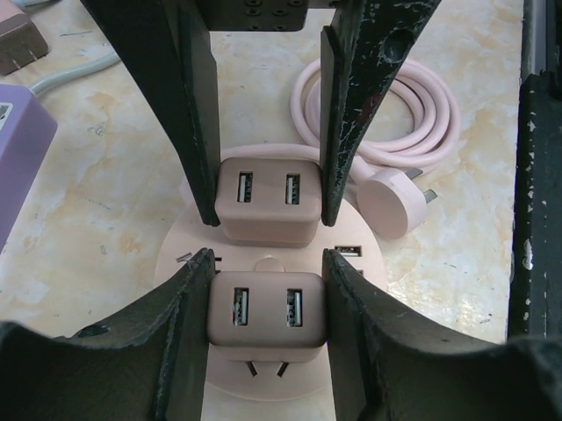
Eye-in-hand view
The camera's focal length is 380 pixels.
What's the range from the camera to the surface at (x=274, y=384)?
about 6.3 in
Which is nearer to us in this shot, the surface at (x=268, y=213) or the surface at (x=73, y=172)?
the surface at (x=268, y=213)
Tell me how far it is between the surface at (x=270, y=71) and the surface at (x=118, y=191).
about 5.4 in
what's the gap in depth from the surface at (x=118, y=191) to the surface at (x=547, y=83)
about 1.7 in
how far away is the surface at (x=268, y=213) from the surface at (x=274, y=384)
about 3.0 in
